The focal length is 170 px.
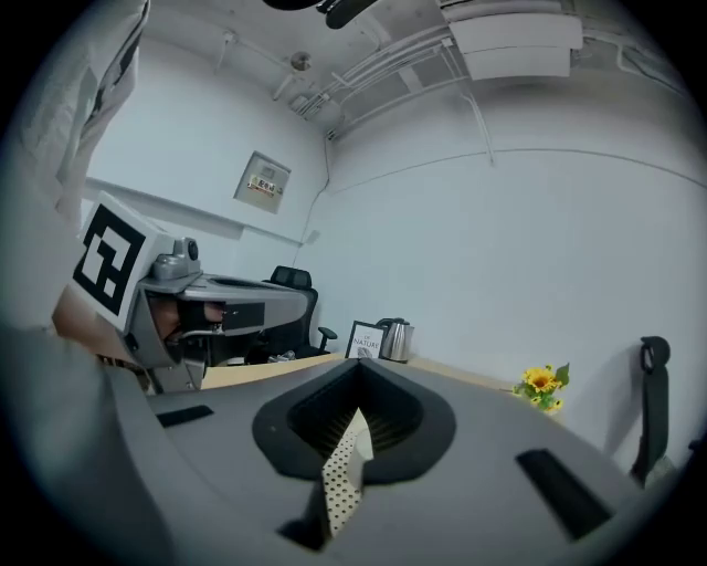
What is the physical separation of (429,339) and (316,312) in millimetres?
1041

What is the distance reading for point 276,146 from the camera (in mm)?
1342

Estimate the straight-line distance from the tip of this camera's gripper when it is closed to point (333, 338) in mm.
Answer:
1041

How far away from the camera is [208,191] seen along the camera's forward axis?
101.6 cm

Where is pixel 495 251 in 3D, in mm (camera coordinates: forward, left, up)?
(709, -721, 140)

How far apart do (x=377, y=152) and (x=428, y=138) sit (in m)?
0.51

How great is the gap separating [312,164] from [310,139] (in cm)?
32.1

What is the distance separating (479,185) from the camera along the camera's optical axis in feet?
2.56

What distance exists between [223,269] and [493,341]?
197.2 centimetres

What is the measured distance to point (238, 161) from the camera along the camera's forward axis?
3.707 ft

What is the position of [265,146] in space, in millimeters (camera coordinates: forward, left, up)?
(1267, 875, 1293)

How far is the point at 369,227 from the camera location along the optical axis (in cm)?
129.0

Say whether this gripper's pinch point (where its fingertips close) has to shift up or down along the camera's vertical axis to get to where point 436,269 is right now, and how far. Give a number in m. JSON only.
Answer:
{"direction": "up", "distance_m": 0.108}

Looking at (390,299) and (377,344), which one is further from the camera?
(390,299)

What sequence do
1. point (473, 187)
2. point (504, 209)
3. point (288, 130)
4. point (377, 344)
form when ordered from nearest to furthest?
1. point (377, 344)
2. point (504, 209)
3. point (473, 187)
4. point (288, 130)

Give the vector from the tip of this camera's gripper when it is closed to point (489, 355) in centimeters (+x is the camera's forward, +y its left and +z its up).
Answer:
(54.4, -66.9, -32.4)

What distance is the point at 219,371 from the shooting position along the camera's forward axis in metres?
0.35

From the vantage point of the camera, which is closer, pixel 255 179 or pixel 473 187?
pixel 473 187

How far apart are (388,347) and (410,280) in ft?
1.53

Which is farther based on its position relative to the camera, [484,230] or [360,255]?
[360,255]

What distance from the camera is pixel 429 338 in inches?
34.31

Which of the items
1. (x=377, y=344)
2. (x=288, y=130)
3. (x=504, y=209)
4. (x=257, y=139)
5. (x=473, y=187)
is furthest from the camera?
(x=288, y=130)

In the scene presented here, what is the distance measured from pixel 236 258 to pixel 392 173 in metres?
1.52

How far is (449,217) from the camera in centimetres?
89.5

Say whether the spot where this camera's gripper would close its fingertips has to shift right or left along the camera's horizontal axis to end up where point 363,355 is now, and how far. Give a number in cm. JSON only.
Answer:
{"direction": "right", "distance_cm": 4.0}

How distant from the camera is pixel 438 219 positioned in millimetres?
940

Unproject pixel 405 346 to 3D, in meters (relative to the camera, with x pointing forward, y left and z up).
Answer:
(0.703, -0.227, -0.304)
